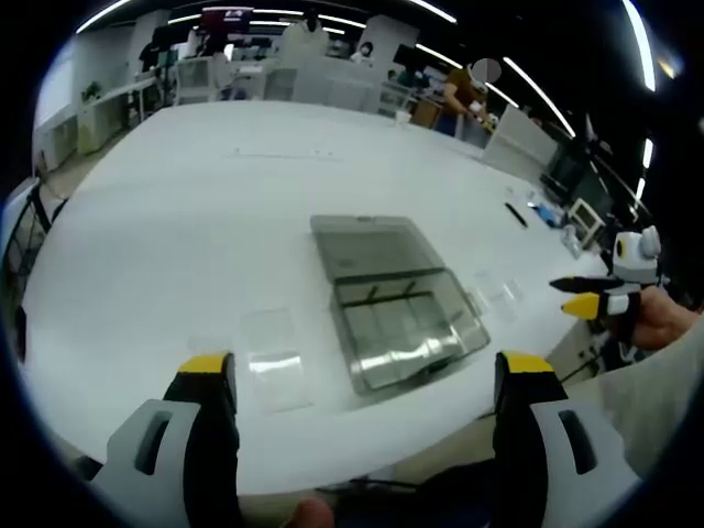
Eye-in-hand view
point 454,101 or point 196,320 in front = Point 196,320.
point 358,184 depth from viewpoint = 0.476 meters.
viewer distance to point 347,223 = 0.341 meters.
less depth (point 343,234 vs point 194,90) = Point 343,234.
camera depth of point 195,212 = 0.299 meters.
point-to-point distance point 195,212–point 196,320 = 0.190 meters.
